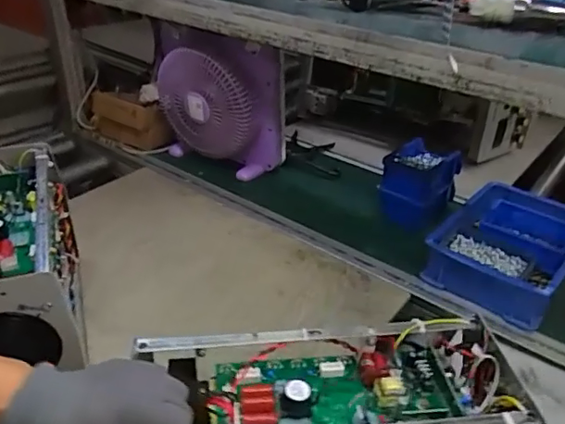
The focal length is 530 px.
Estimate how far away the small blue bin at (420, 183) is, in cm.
110.3
